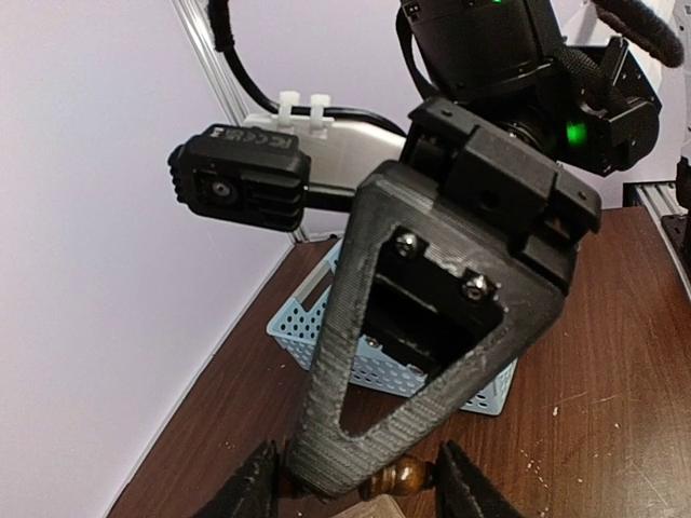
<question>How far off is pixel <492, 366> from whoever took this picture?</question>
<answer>8.6 cm.</answer>
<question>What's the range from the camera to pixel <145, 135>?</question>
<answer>51.9 cm.</answer>
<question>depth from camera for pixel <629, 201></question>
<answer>53.1 cm.</answer>
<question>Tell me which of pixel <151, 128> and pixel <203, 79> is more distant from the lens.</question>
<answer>Pixel <203, 79>.</answer>
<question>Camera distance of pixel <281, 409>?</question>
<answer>43.4 cm.</answer>
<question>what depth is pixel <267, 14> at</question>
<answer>54.8 cm.</answer>
